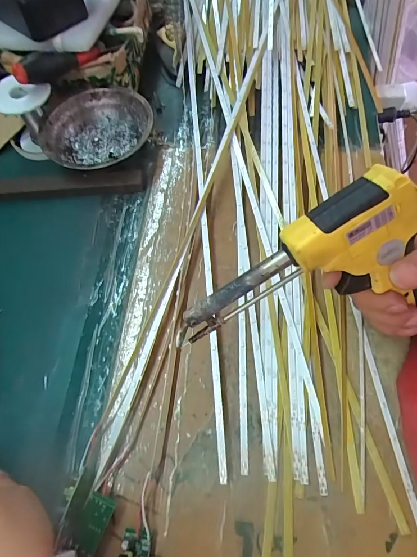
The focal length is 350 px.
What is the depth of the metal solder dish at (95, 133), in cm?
41.4
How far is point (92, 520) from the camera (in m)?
0.253
